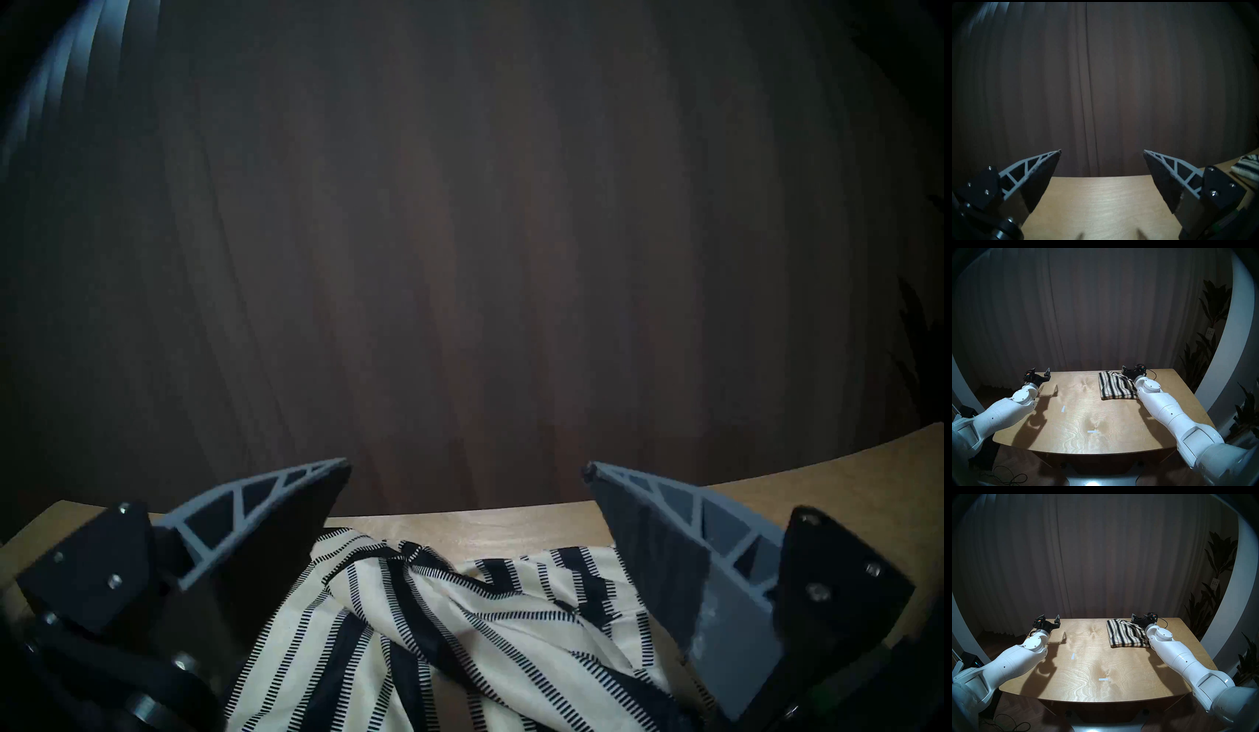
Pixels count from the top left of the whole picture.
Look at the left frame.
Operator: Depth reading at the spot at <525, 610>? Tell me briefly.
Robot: About 17.0 centimeters.
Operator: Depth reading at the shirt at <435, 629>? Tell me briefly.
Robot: About 16.1 centimeters.
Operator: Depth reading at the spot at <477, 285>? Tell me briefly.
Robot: About 73.2 centimeters.
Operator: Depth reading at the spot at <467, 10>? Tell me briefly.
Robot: About 57.1 centimeters.
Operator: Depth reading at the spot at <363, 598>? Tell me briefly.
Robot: About 18.2 centimeters.
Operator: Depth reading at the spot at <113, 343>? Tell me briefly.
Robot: About 97.0 centimeters.
